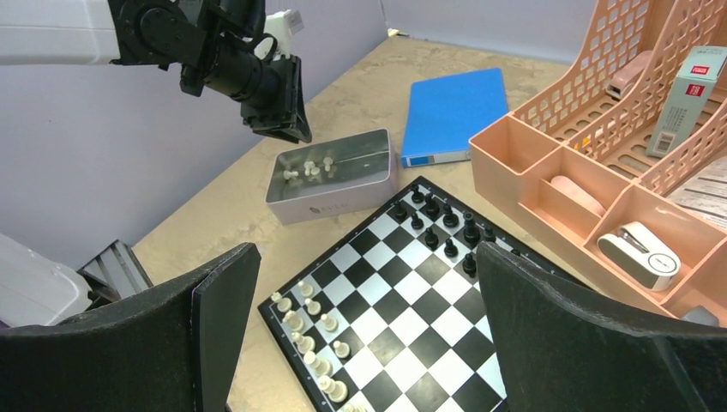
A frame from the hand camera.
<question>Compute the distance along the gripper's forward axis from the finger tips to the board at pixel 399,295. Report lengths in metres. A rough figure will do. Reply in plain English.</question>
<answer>The forward distance from the fingertips along the gripper's pointing direction to the board at pixel 399,295 is 0.11 m.</answer>
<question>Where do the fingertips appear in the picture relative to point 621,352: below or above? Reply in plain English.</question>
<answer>The fingertips appear above point 621,352 in the picture.</answer>
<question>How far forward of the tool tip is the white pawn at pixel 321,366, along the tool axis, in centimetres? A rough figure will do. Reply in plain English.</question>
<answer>Along the tool axis, the white pawn at pixel 321,366 sits beyond the tool tip by 3 cm.</answer>
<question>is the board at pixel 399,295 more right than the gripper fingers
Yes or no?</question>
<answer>yes</answer>
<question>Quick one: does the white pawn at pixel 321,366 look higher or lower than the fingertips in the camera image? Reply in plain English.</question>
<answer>In the camera image, the white pawn at pixel 321,366 appears lower than the fingertips.</answer>
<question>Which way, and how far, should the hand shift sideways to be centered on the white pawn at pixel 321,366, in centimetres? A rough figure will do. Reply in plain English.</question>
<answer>The left/right gap between the gripper fingers and the white pawn at pixel 321,366 measures 5 cm to the left.</answer>
